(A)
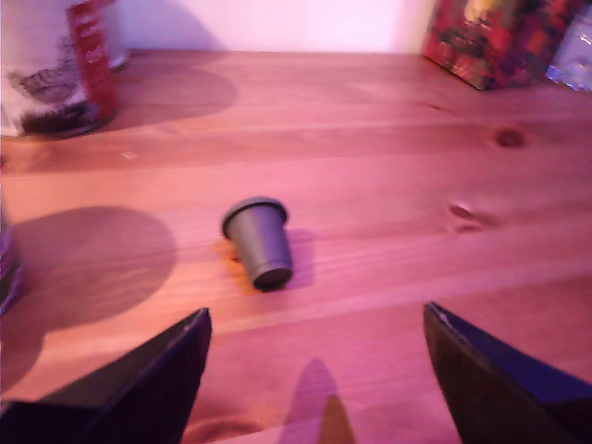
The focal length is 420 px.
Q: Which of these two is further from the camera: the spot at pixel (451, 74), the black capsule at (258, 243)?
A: The spot at pixel (451, 74).
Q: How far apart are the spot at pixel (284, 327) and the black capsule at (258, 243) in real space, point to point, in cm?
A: 4.2 centimetres.
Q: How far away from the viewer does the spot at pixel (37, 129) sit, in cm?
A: 29.0 centimetres.
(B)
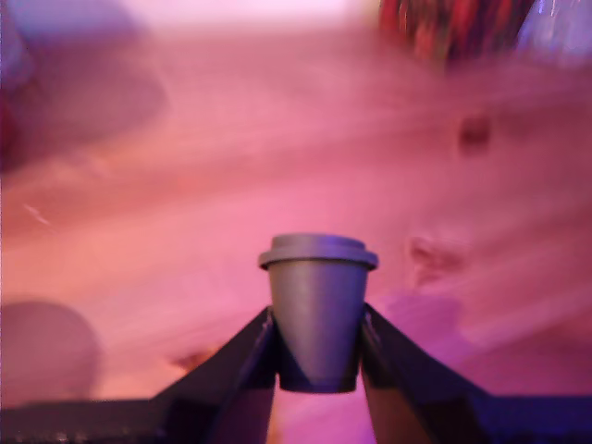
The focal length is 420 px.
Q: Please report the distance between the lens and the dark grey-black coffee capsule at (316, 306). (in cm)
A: 10.8 centimetres.
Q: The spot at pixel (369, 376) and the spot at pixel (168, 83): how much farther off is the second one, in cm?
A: 25.7 centimetres.
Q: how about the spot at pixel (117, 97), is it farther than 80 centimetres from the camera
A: No.
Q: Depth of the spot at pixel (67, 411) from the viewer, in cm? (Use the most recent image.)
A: 5.5 centimetres.
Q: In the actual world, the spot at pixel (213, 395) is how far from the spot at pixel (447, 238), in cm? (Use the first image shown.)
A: 16.8 centimetres.
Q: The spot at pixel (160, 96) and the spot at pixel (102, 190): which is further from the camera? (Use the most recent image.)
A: The spot at pixel (160, 96).
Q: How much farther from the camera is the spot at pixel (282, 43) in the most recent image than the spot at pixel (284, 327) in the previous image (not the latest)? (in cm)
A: 23.6 centimetres.
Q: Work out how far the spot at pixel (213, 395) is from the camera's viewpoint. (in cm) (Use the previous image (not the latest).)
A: 16.9 centimetres.
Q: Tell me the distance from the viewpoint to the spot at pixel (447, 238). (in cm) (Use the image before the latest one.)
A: 26.2 centimetres.
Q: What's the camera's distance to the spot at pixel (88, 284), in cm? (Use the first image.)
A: 20.5 centimetres.
